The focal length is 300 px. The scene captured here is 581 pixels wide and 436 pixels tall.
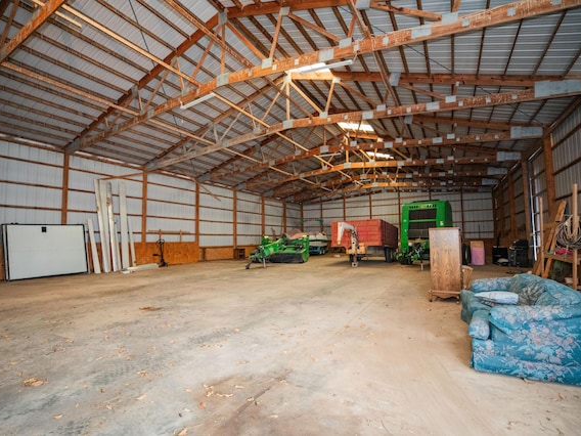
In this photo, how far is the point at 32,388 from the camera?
2.68 meters

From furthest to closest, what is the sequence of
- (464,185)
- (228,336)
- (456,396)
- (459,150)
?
(464,185) > (459,150) > (228,336) > (456,396)

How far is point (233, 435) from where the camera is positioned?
202 cm

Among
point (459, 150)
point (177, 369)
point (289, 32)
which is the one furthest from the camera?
point (459, 150)

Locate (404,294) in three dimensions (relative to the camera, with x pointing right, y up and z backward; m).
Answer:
(2.69, -1.81, -7.15)

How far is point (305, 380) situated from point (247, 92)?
11637 millimetres

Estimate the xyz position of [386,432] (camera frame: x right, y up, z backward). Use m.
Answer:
(0.66, -1.49, -2.09)

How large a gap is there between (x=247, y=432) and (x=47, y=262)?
13.0 metres

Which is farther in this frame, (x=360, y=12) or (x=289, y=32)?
(x=289, y=32)

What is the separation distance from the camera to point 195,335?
13.8ft

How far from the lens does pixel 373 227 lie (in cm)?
1422

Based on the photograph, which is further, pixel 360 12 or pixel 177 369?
pixel 360 12

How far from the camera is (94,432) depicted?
6.74 feet

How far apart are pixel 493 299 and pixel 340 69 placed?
29.5 feet

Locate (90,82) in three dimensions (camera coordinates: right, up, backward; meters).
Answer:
(-6.76, 4.57, -9.73)

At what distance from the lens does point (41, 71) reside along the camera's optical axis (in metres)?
8.86

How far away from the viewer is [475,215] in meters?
24.6

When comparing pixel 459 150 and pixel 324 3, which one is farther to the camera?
pixel 459 150

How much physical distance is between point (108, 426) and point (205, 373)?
100 centimetres

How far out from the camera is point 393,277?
33.0 ft

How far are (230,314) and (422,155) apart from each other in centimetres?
1746

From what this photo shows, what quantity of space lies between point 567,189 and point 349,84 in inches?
312

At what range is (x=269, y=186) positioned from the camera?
25070 mm
